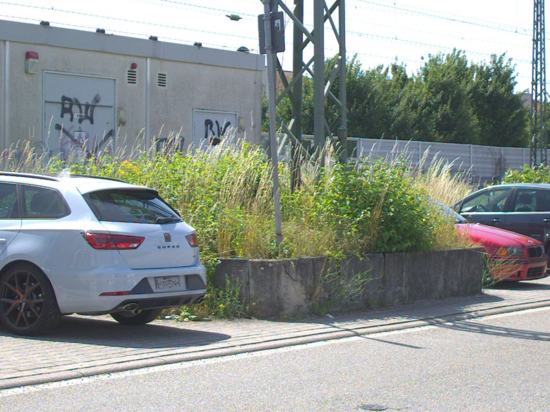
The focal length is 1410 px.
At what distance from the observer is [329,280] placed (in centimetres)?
1464

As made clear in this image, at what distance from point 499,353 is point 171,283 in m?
3.15

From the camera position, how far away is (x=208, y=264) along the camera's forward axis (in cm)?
1313

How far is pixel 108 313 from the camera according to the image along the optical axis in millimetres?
12140

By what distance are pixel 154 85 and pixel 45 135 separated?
2510 millimetres

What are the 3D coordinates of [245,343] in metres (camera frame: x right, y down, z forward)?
(-0.27, 1.23, 12.69)

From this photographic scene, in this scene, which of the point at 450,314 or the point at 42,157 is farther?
the point at 42,157

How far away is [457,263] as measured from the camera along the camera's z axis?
1717cm

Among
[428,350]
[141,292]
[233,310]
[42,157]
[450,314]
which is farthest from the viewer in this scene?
[42,157]

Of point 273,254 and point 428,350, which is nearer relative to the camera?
point 428,350

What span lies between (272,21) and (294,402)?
19.6 feet

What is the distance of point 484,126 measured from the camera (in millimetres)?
74914

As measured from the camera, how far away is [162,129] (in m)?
22.5

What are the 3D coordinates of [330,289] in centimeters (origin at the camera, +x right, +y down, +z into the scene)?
(58, 86, 1467)

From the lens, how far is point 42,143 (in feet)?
66.8

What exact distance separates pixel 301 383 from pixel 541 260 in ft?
32.2

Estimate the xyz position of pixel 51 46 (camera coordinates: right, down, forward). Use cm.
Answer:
(-324, -230, 2044)

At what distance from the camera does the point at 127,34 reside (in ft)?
71.7

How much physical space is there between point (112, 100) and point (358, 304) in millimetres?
7799

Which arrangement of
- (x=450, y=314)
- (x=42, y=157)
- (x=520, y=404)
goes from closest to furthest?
1. (x=520, y=404)
2. (x=450, y=314)
3. (x=42, y=157)

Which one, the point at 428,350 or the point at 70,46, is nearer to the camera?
the point at 428,350

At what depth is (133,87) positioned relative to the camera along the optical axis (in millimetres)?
21941

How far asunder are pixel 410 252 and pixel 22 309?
17.2 feet
